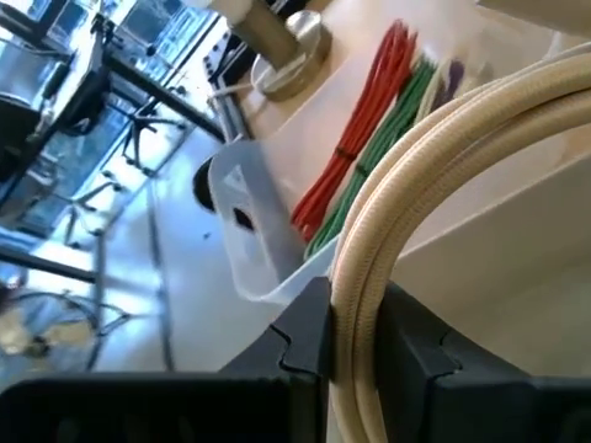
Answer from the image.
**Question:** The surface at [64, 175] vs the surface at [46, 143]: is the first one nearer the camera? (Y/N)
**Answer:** N

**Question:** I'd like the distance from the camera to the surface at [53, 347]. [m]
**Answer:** Around 2.10 metres

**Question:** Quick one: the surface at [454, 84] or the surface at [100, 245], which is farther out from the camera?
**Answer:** The surface at [100, 245]

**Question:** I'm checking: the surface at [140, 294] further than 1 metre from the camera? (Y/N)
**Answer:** Y

